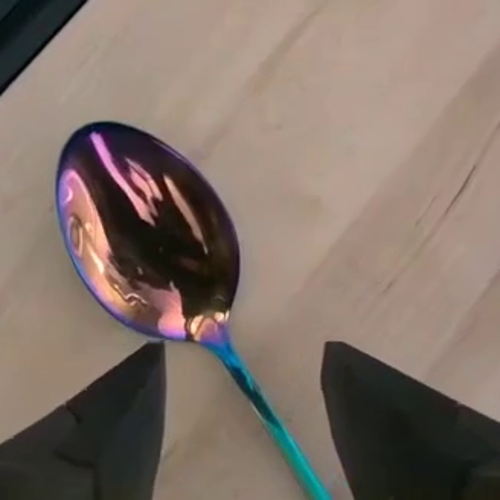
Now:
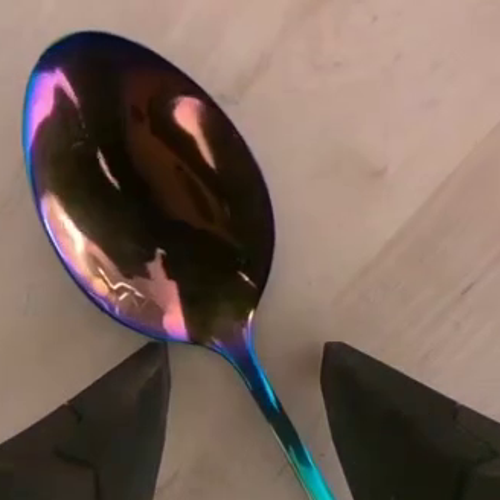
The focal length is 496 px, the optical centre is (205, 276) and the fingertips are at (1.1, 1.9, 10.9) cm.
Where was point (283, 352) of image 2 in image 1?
[255, 342]
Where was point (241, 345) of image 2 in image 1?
[222, 338]
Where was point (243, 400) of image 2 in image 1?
[226, 382]
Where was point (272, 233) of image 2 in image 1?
[240, 253]
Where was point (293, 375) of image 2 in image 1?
[263, 360]
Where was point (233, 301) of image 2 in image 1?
[214, 306]
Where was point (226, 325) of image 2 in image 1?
[209, 324]
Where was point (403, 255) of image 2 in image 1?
[338, 261]
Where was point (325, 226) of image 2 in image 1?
[278, 244]
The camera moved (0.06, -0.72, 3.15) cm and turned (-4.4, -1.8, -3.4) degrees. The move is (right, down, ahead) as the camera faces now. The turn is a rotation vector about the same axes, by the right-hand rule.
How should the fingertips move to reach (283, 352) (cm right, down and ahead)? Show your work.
Match in image 1: (255, 342)
Lens distortion: small
With the camera's turn undone = (255, 342) rotated by (4.4, 1.8, 3.4) degrees = (267, 307)
Parallax in y = 307 - 352 = -45 px
Pixels from centre = 307 - 276 = 31 px
Depth = (focal length · move down - pixels from centre · move ahead) / parallax = (496 · (-0.72) - 31 · 3.15) / (-45) = (-357.12 - 97.65) / (-45) = -454.77 / (-45) = 10.1 cm
Right of the camera = (x - centre x) · depth / focal length = (283 - 205) · 10.1 / 496 = 1.6 cm
Down from the camera = (y - centre y) · depth / focal length = (352 - 276) · 10.1 / 496 = 1.5 cm
Offset = (right, down, depth) - fingertips = (1.6, 1.5, 10.1) - (1.1, 1.9, 10.9) = (0.5, -0.4, -0.8) cm
Is that point where the fingertips would close? yes
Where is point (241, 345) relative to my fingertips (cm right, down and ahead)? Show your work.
Match in image 1: (222, 338)
Lens distortion: small
With the camera's turn undone = (222, 338) rotated by (4.4, 1.8, 3.4) degrees = (235, 301)
Parallax in y = 301 - 345 = -44 px
Pixels from centre = 301 - 276 = 25 px
Depth = (focal length · move down - pixels from centre · move ahead) / parallax = (496 · (-0.72) - 25 · 3.15) / (-44) = (-357.12 - 78.75) / (-44) = -435.87 / (-44) = 9.9 cm
Right of the camera = (x - centre x) · depth / focal length = (241 - 205) · 9.9 / 496 = 0.7 cm
Down from the camera = (y - centre y) · depth / focal length = (345 - 276) · 9.9 / 496 = 1.4 cm
Offset = (right, down, depth) - fingertips = (0.7, 1.4, 9.9) - (1.1, 1.9, 10.9) = (-0.4, -0.5, -1.0) cm
Is that point where the fingertips would close? yes
